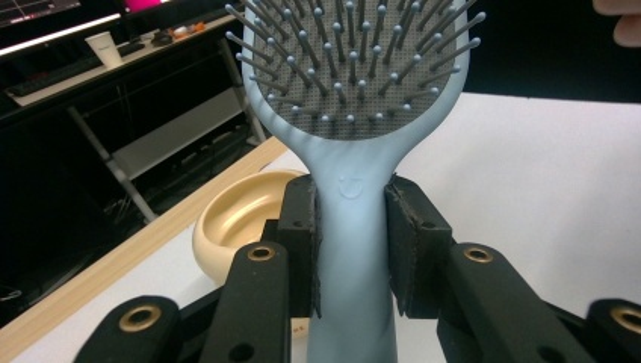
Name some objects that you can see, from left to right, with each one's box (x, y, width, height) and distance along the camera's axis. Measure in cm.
1. black desk: [0, 15, 265, 206], 160.6 cm
2. black keyboard: [6, 42, 139, 55], 99.3 cm
3. white cup: [85, 32, 37, 36], 104.5 cm
4. beige bowl: [192, 169, 116, 168], 26.7 cm

